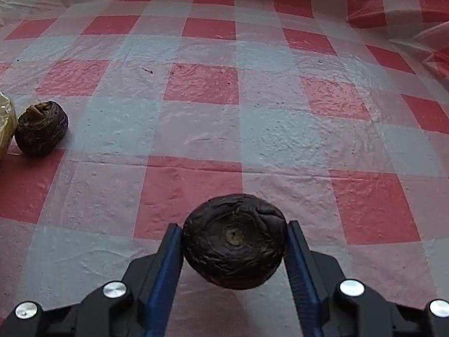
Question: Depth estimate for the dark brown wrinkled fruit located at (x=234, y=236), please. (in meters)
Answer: 0.113 meters

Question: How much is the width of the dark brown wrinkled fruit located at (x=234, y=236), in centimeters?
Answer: 3.9 centimeters

